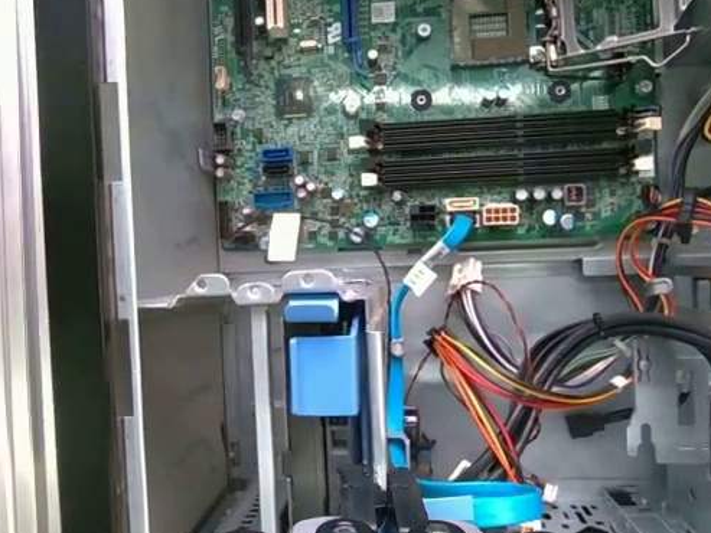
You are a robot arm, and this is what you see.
1. Depth of the point at (185, 490) from the viewer?
Around 263 millimetres.
2. Depth ordering question: the point at (120, 353) in front of the point at (622, 464) relative to the camera? True or false?
True.
3. How long would a straight line from the point at (185, 490) to the point at (622, 464) be?
Around 242 millimetres.
